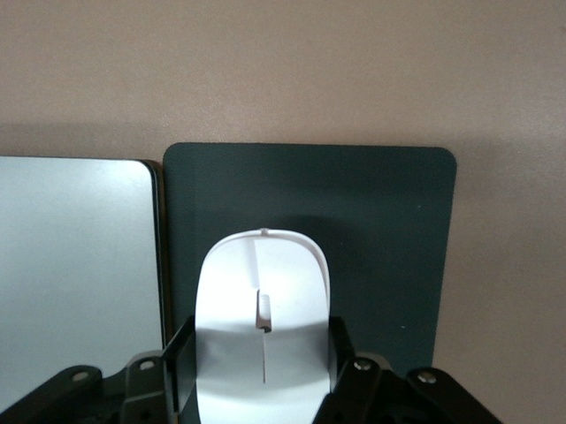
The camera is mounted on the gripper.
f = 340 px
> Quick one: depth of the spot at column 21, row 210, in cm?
approx. 19.7 centimetres
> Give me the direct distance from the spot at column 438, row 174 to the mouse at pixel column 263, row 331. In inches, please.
approx. 4.9 inches
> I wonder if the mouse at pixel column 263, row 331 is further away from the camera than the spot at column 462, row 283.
no
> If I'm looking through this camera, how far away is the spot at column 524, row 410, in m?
approx. 0.213 metres
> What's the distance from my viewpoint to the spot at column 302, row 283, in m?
approx. 0.144 metres
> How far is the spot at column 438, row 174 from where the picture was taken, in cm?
approx. 18.7 centimetres
